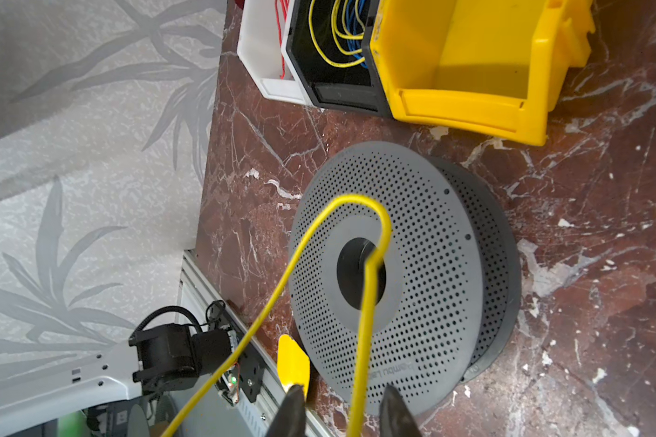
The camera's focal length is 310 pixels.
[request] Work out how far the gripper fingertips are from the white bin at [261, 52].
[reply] 16.7 inches.
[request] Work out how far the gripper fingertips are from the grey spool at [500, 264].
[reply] 7.4 inches.
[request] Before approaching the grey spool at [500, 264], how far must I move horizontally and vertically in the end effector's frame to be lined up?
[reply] 4.9 inches to the right; 1.9 inches down.
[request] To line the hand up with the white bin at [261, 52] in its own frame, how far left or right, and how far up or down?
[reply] 3.8 inches to the left; 3.3 inches up.
